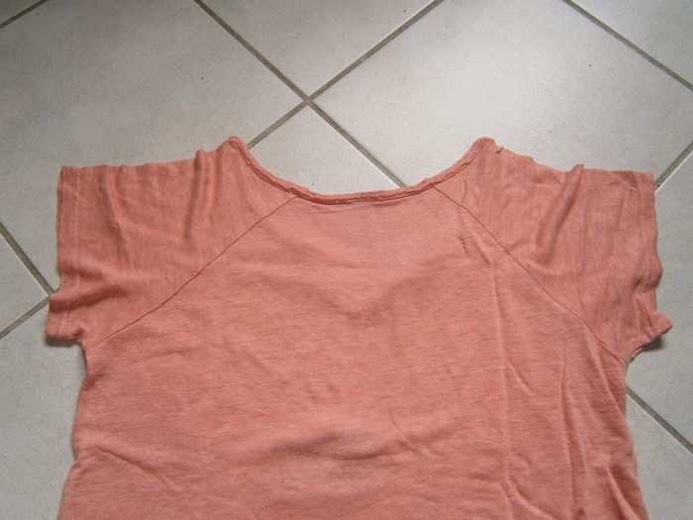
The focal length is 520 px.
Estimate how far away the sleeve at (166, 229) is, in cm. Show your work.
Opposite edges: (46, 327), (251, 155)
Physical size ≈ 26.0 cm
Size in the image = √((251 − 46)² + (327 − 155)²) = 268 px
Distance = focal length × physical size / size in the image = 520 × 26.0 / 268 = 50.4 cm
